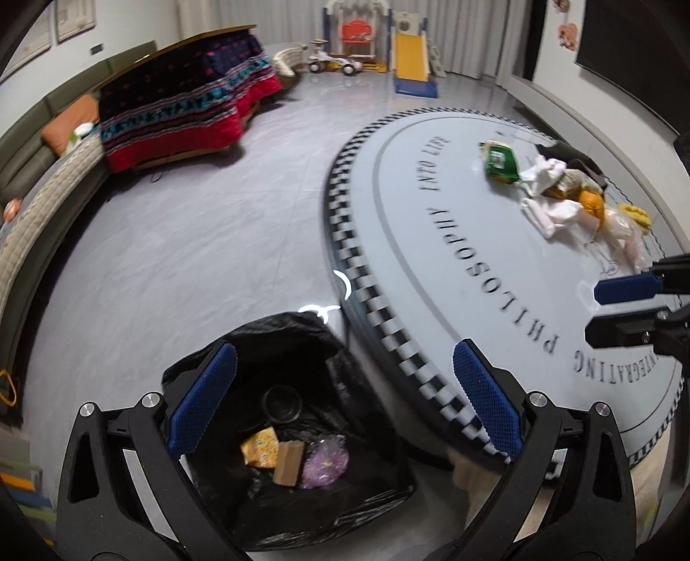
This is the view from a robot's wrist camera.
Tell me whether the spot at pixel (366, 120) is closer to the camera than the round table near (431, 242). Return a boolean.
false
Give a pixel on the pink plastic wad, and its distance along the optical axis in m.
(324, 461), 0.428 m
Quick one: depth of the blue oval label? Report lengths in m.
no blue oval label in view
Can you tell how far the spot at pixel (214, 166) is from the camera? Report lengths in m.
~1.130 m
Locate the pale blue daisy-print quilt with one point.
can't see any pale blue daisy-print quilt
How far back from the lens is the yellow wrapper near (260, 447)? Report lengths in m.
~0.449 m
